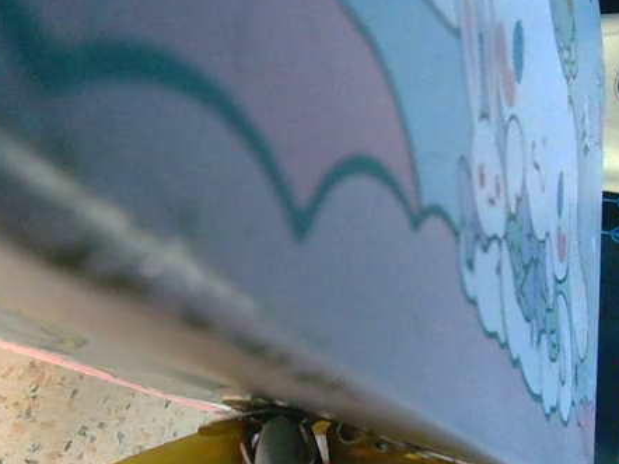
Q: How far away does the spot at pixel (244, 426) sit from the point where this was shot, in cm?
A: 8.3 cm
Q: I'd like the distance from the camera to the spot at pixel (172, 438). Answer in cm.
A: 17.0 cm
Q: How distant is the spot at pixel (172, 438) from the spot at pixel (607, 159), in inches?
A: 16.1 in
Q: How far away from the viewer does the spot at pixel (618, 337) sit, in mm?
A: 600 mm
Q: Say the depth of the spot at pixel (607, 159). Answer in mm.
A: 443 mm
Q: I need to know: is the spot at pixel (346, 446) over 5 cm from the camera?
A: yep
